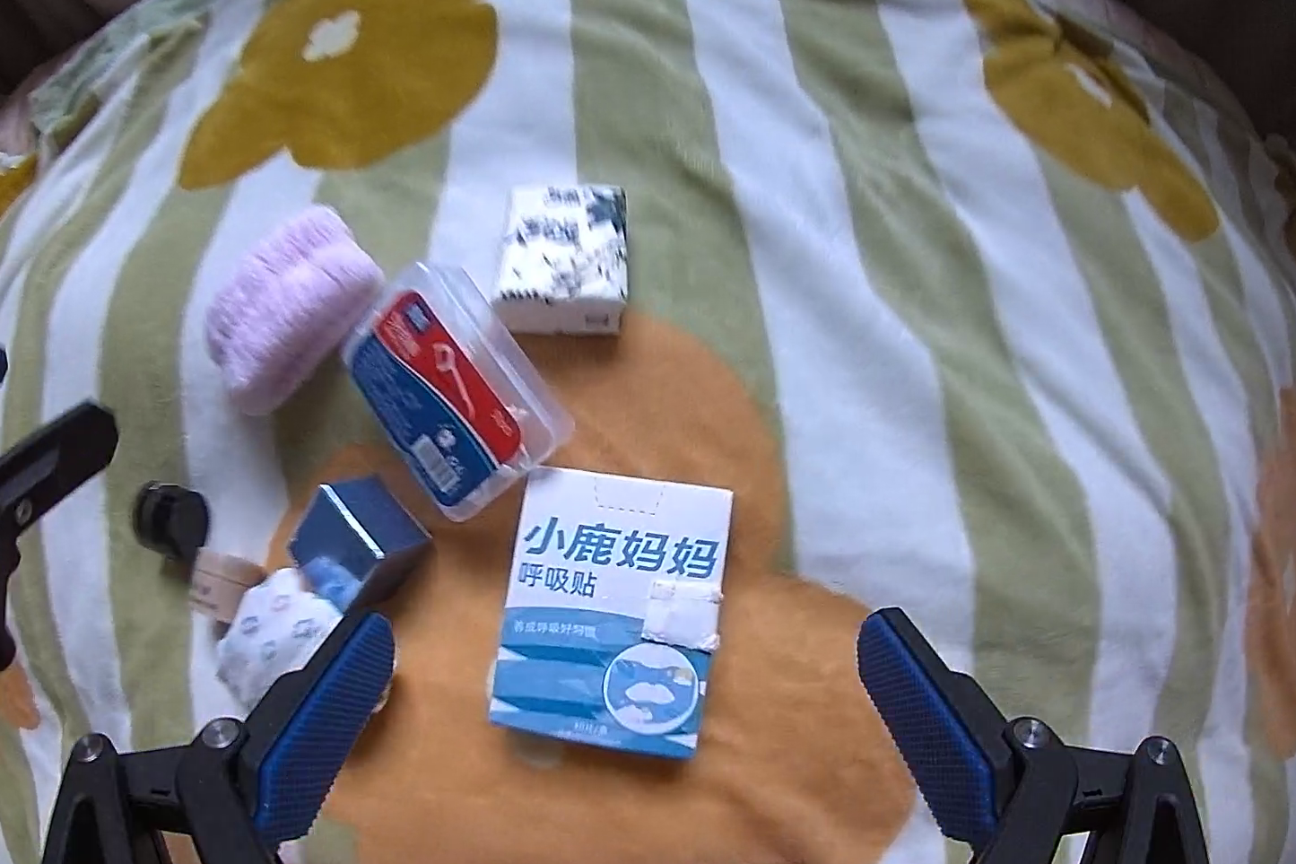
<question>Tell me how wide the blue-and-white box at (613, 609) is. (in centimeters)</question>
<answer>6.8 centimeters</answer>
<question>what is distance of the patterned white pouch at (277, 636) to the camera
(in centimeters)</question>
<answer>16.0 centimeters</answer>
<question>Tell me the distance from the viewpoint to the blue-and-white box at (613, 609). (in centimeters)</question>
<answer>16.7 centimeters</answer>
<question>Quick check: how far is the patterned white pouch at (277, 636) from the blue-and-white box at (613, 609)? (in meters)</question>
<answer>0.121 meters</answer>
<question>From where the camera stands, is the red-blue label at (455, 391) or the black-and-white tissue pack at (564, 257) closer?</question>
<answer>the red-blue label</answer>
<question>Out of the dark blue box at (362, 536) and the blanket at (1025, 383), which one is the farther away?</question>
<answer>the blanket</answer>
